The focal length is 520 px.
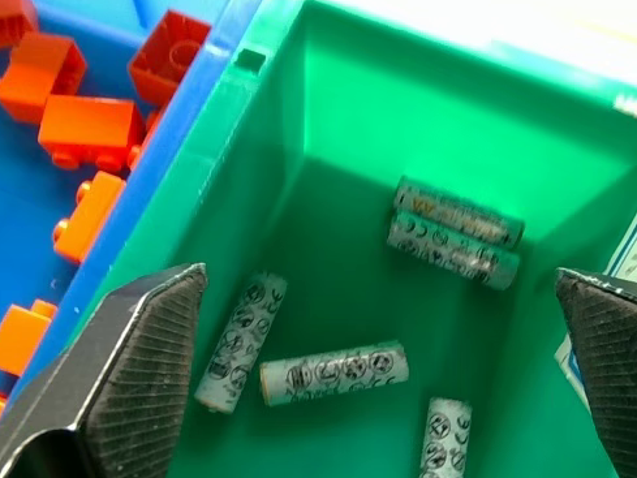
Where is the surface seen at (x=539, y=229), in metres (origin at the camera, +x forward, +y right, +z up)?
(0.193, 0.083, 0.003)

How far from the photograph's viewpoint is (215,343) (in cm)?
18.0

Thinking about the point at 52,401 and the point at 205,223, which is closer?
the point at 52,401

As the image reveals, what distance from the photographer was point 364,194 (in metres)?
0.21

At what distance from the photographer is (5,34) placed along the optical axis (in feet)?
0.73

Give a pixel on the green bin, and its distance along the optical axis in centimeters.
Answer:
(338, 106), 18.8 centimeters

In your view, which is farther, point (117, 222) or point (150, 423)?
point (117, 222)

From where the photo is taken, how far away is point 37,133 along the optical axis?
21.0 cm

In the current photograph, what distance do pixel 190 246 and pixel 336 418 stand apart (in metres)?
0.09

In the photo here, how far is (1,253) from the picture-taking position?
192 mm

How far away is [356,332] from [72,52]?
0.535ft

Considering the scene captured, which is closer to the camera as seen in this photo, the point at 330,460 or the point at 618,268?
the point at 618,268

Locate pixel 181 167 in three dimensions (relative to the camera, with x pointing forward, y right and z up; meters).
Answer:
(0.128, -0.034, 0.018)

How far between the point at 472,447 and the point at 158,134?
0.464ft

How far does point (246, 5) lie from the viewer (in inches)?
6.40

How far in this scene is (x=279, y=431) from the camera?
0.575 ft

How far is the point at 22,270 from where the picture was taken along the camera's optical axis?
19.0 cm

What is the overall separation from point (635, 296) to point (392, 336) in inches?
4.67
